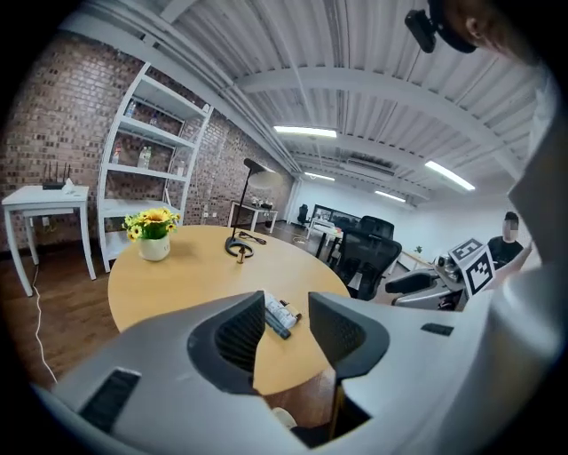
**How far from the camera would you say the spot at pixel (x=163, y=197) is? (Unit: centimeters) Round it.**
160 cm

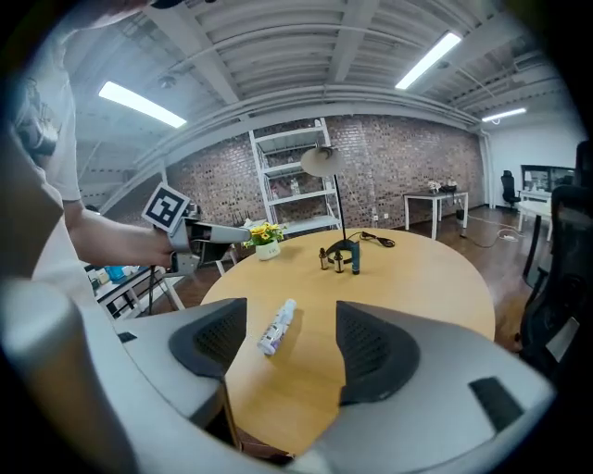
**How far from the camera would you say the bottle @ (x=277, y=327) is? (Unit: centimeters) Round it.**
26 cm

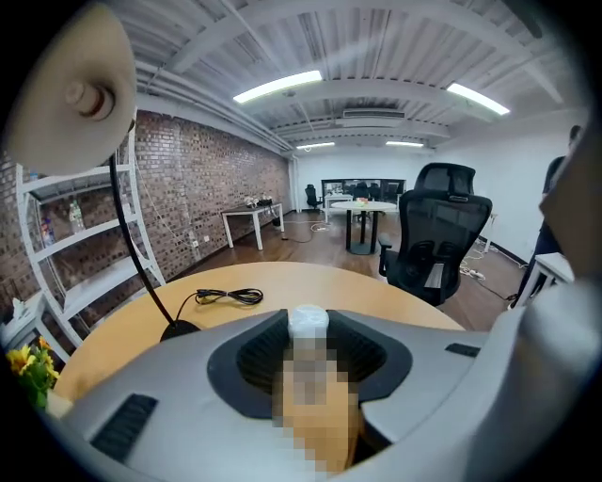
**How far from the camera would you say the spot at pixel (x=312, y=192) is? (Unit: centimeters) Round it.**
528 cm

